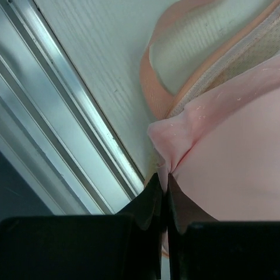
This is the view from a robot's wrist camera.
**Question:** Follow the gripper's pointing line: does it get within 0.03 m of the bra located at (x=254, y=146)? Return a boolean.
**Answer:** false

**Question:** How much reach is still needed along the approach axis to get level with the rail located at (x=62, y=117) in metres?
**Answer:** Ignoring sideways offset, the rail located at (x=62, y=117) is ahead of the fingertips along the tool axis by 0.049 m.

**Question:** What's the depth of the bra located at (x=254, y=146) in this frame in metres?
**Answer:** In this image, the depth of the bra located at (x=254, y=146) is roughly 0.180 m.

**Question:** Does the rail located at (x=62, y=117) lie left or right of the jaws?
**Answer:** From the hand's current position, the rail located at (x=62, y=117) is to the left.

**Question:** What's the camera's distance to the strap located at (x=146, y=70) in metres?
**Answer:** The depth of the strap located at (x=146, y=70) is 0.169 m.

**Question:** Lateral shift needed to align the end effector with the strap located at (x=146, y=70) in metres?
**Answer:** Measured left/right from the fingertips, the strap located at (x=146, y=70) sits 0.013 m left.

